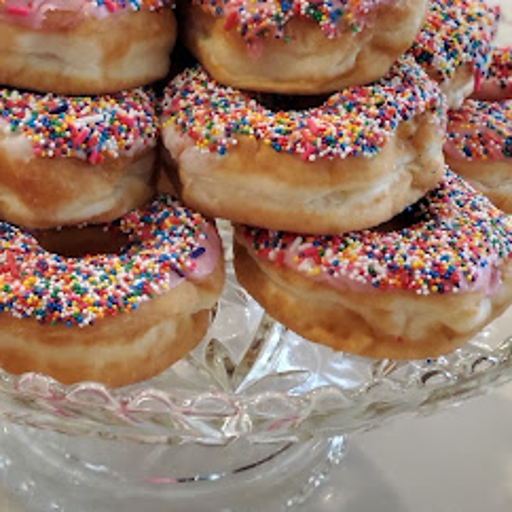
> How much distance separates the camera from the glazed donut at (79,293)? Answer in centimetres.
57 centimetres.
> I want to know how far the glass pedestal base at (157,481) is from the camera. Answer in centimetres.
65 centimetres.
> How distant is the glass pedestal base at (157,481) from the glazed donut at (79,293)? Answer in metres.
0.11 metres.
